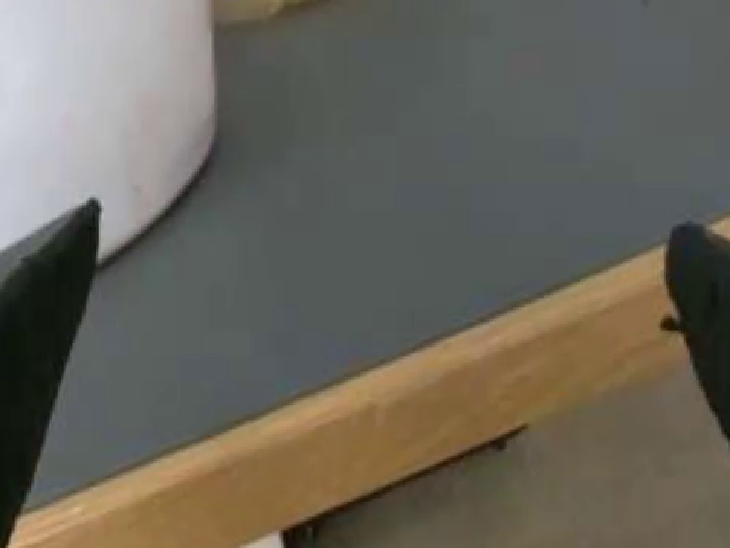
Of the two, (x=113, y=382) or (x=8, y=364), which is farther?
(x=113, y=382)

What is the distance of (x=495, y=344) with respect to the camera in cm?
20.7

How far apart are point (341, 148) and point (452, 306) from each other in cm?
10.0

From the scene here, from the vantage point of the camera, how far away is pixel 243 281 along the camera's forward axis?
0.240m

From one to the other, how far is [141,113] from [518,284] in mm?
128

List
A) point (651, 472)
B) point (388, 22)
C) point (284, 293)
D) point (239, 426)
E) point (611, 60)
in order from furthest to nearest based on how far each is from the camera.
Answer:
point (651, 472), point (388, 22), point (611, 60), point (284, 293), point (239, 426)

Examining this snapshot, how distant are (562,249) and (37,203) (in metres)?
0.160

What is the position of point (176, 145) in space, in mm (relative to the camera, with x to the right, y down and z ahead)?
(-68, -35, 265)

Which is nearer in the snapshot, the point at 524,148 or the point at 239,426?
the point at 239,426

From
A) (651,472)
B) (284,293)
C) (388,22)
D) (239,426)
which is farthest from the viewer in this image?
(651,472)

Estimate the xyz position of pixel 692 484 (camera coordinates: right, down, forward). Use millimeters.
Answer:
(523, 252, 1224)

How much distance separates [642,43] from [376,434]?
19.4cm

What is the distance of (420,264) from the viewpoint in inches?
9.14

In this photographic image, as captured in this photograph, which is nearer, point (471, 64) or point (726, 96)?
point (726, 96)

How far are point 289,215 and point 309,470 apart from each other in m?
0.086

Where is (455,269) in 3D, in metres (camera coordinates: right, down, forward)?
(0.027, -0.001, 0.228)

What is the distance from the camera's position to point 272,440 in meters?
0.195

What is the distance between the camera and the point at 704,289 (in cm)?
11.2

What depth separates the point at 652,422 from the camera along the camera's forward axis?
1327mm

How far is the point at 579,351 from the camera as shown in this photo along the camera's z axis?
0.217m

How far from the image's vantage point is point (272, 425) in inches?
7.71

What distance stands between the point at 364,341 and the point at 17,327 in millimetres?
121

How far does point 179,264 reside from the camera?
0.253 meters
